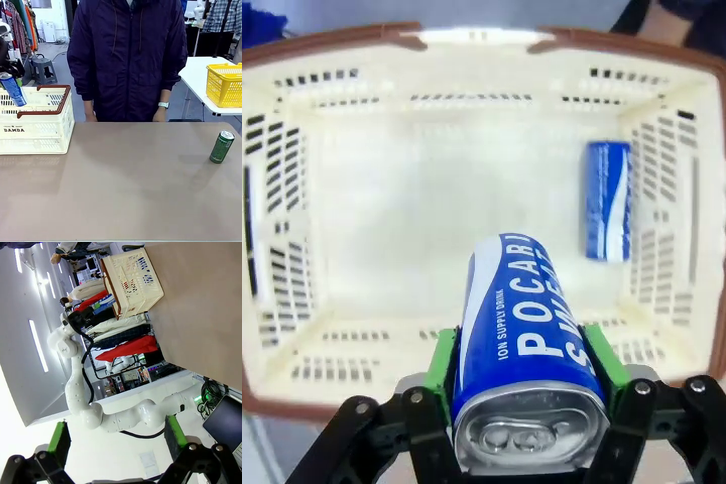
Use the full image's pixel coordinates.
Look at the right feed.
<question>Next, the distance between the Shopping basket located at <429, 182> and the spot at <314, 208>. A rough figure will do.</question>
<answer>14 centimeters.</answer>
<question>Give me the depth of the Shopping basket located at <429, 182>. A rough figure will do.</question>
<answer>40 centimeters.</answer>
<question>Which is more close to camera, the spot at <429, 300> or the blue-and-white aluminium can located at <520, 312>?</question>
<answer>The blue-and-white aluminium can located at <520, 312>.</answer>
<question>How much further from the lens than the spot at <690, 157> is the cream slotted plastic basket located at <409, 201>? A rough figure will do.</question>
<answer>13 centimeters.</answer>
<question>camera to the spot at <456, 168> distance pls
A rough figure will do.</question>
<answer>40 centimeters.</answer>
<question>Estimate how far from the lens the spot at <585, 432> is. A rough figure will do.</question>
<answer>10 centimeters.</answer>
